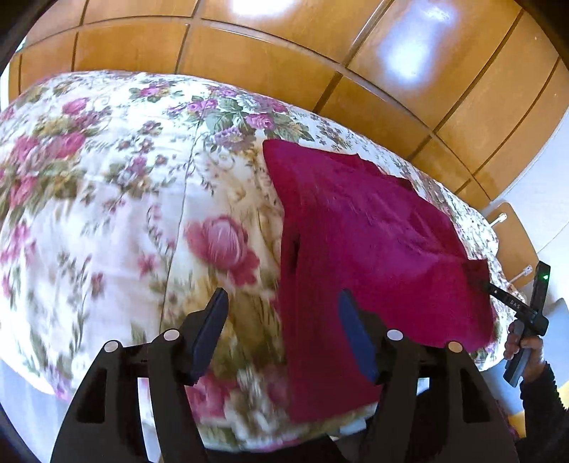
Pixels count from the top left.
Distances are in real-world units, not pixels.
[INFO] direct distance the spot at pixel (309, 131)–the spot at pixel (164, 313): 37.3 cm
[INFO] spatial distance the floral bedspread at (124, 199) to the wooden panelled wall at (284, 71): 48.8 cm
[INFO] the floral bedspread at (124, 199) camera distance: 15.8 cm
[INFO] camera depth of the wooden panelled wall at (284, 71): 43.1 cm
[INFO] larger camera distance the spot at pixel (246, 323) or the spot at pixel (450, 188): the spot at pixel (450, 188)
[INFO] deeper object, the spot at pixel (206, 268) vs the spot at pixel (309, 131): the spot at pixel (309, 131)
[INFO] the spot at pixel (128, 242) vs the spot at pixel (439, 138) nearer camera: the spot at pixel (128, 242)
